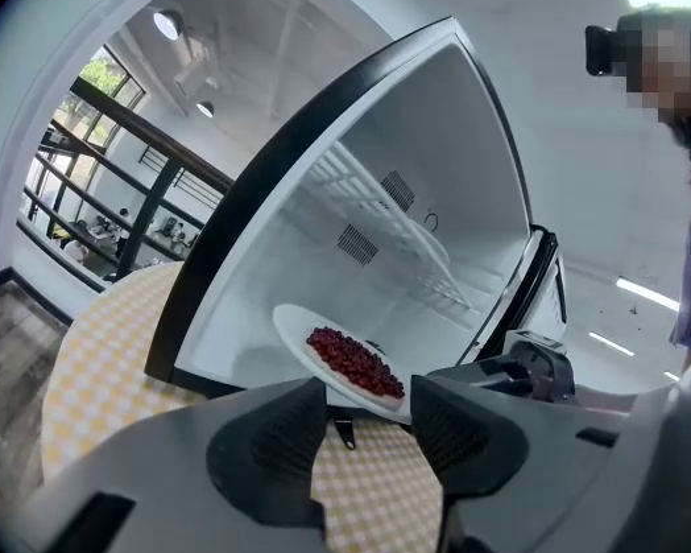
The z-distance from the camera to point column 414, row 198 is 41.6 cm.
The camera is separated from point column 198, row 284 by 11.8 cm.
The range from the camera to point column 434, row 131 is 25.8 cm.
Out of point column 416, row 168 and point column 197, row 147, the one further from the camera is point column 197, row 147.
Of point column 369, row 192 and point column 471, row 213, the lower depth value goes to point column 369, row 192.
